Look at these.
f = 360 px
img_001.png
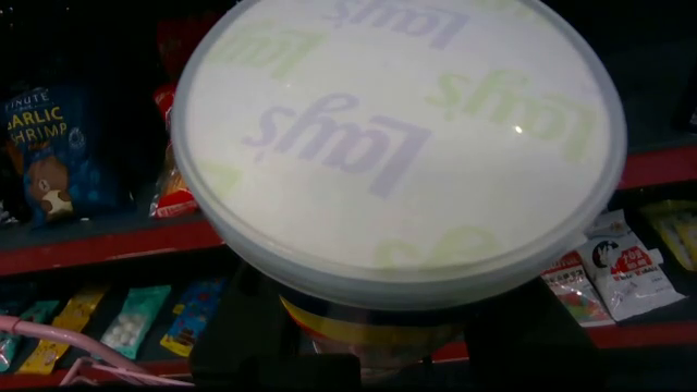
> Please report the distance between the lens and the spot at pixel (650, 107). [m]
about 0.474 m
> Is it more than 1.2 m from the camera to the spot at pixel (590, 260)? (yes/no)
no
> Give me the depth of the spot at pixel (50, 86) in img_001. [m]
about 0.601 m
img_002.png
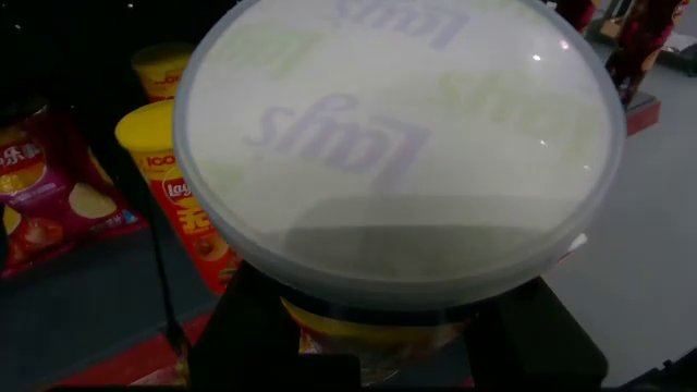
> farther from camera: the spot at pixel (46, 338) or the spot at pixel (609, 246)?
the spot at pixel (609, 246)
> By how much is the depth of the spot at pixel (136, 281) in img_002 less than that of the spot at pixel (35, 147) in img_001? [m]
0.168 m
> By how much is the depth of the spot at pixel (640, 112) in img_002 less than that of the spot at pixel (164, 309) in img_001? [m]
0.296 m
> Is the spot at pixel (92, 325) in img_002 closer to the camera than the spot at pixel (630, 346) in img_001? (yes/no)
yes
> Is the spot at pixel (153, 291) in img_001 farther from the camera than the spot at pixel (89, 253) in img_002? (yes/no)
yes
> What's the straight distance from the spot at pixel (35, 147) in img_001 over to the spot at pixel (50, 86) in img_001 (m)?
about 0.108 m
